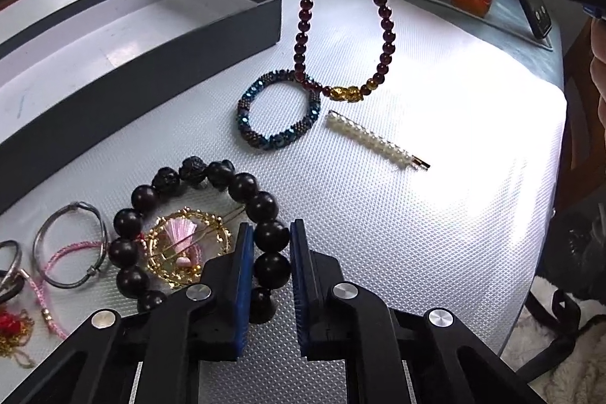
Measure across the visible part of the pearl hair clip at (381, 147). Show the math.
True span ≈ 6.5 cm
Edge pixels: (326, 116), (422, 170)
Span in pixels = √((422 − 326)² + (170 − 116)²) = 110 px
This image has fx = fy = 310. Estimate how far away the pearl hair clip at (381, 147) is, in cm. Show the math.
Distance from the camera = focal length × true span / span in pixels = 310 × 6.5 / 110 = 18.3 cm
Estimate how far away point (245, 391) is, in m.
0.095
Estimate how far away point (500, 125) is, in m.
0.188
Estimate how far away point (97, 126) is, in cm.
16.3
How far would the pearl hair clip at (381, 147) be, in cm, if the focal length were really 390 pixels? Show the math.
Distance from the camera = focal length × true span / span in pixels = 390 × 6.5 / 110 = 23.0 cm
